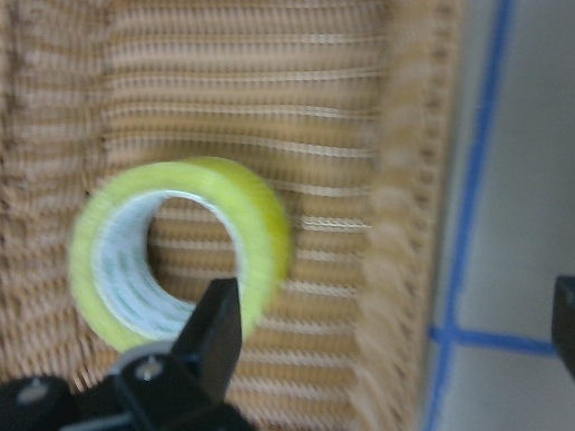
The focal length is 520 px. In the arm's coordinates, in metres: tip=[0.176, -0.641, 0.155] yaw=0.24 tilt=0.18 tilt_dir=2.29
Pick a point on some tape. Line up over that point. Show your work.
Tape: pixel (122, 302)
Where the gripper would land: (402, 235)
Error right in the image ≈ -0.150 m
Error up in the image ≈ -0.040 m
Image right, in the arm's axes = (cos(yaw), sin(yaw)) = (cos(0.24), sin(0.24)) = (0.971, 0.238)
Image up, in the arm's axes = (-sin(yaw), cos(yaw)) = (-0.238, 0.971)
Move = error right × image right + error up × image up = -0.150 × (0.971, 0.238) + (-0.040) × (-0.238, 0.971) = (-0.136, -0.075) m
New position = tip + move = (0.176, -0.641) + (-0.136, -0.075) = (0.040, -0.716) m
Length of the move = √((-0.136)² + (-0.075)²) = 0.155 m
Lined up to begin with (within 0.02 m)? 0.155 ≥ 0.02, so no
